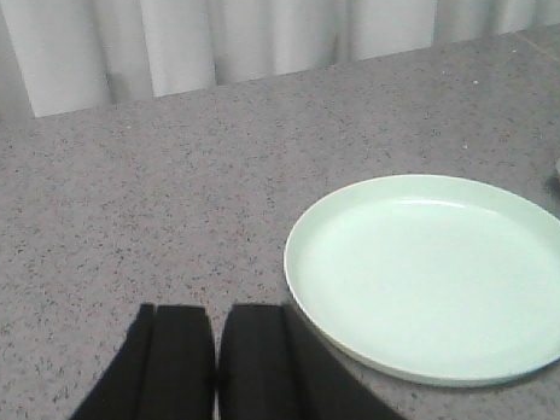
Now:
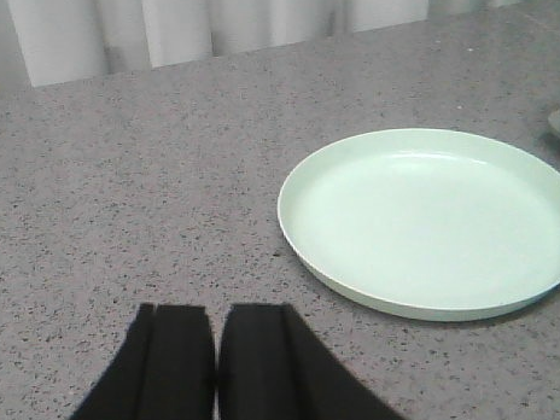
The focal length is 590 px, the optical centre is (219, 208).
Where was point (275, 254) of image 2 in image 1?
hidden
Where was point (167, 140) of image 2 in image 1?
[171, 178]
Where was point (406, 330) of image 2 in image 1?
[414, 394]
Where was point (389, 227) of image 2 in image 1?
[396, 281]
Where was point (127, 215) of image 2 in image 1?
[132, 262]
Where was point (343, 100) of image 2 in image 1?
[348, 137]
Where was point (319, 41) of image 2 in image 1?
[323, 70]
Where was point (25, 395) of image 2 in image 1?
out of view
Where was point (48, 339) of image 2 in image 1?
[54, 401]
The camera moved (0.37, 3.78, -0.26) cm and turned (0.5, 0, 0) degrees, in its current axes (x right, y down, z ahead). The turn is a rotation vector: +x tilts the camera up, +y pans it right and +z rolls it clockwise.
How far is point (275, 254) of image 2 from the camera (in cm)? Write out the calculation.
Same point in image 1: hidden, so can't triangulate
Depth ≈ 38.2 cm
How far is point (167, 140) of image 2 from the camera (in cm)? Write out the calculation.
Same point in image 1: (171, 178)
Lens distortion: small
With the camera's turn undone = (171, 178) rotated by (-0.5, 0, 0) degrees = (171, 183)
Parallax in y = 183 − 140 = 43 px
Pixels from centre = 183 − 208 = -25 px
Depth = (focal length × move down − pixels from centre × move ahead) / parallax = (590 × 3.78 − (-25) × (-0.26)) / 43 = (2230.2 − 6.5) / 43 = 2223.7 / 43 = 51.7 cm
